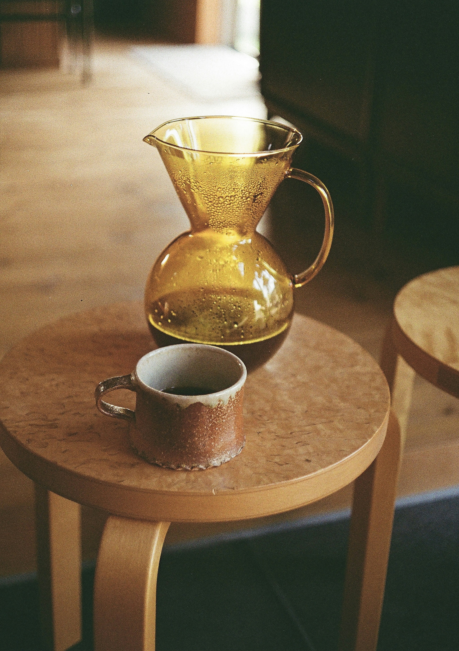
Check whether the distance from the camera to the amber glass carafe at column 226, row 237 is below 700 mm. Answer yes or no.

no

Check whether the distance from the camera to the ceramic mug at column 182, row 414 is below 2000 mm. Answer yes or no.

yes

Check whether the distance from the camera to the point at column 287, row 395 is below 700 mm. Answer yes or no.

no

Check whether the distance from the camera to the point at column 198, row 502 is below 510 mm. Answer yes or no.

no

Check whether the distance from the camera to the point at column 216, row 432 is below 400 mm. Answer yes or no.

no

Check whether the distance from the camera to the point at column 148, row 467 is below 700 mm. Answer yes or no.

no

